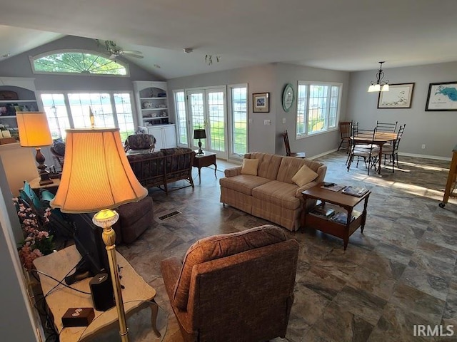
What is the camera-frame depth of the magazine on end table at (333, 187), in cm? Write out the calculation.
Edge pixels: (321, 184), (343, 189)
Real size across the view ≈ 29.3 cm
Size in the image = √((343 − 321)² + (189 − 184)²) = 23 px
Focal length ≈ 230 px
Depth = focal length × real size ÷ size in the image = 230 × 29.3 ÷ 23 = 293.0 cm
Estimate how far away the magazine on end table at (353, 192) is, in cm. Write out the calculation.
Edge pixels: (342, 189), (366, 193)
Real size across the view ≈ 30.9 cm
Size in the image = √((366 − 342)² + (193 − 189)²) = 24 px
Depth = focal length × real size ÷ size in the image = 230 × 30.9 ÷ 24 = 296.1 cm
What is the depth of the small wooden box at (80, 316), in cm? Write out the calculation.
Edge pixels: (61, 318), (94, 316)
Real size across the view ≈ 18.3 cm
Size in the image = √((94 − 61)² + (318 − 316)²) = 33 px
Depth = focal length × real size ÷ size in the image = 230 × 18.3 ÷ 33 = 127.5 cm
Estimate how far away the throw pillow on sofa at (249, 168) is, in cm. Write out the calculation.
Edge pixels: (250, 158), (248, 174)
Real size across the view ≈ 28.1 cm
Size in the image = √((250 − 248)² + (174 − 158)²) = 16 px
Depth = focal length × real size ÷ size in the image = 230 × 28.1 ÷ 16 = 403.9 cm
